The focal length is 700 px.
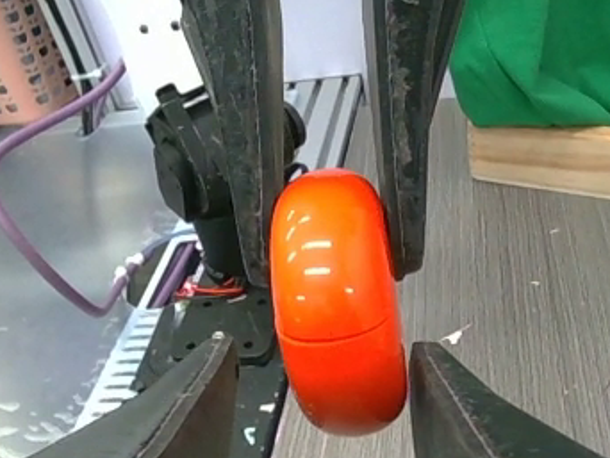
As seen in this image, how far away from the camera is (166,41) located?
416 mm

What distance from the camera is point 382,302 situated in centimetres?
11.2

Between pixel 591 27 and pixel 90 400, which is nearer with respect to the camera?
pixel 90 400

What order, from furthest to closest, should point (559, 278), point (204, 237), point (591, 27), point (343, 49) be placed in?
point (343, 49) → point (591, 27) → point (204, 237) → point (559, 278)

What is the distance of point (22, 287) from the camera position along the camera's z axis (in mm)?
570

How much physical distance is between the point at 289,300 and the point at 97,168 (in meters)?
0.639

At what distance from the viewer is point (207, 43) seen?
4.75 inches

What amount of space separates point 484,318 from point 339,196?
34.1 cm

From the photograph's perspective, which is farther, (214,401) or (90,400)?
(90,400)

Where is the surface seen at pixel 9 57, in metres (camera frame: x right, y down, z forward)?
(-0.318, -0.184, 0.776)

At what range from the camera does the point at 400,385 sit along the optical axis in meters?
0.117

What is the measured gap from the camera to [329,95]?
73.4 cm

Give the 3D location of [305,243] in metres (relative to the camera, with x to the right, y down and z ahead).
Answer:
(0.000, 0.002, 0.114)

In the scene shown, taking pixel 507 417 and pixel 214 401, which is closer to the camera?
pixel 507 417

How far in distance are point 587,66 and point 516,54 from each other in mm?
108

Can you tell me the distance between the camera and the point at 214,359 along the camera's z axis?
127 millimetres

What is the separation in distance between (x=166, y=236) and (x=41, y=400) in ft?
0.576

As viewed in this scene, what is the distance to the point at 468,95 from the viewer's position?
0.492 meters

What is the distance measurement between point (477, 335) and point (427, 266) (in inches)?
3.00

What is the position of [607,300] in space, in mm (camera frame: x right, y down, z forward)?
(187, 44, 424)

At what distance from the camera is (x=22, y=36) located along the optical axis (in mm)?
775

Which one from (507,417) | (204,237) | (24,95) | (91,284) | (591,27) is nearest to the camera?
(507,417)
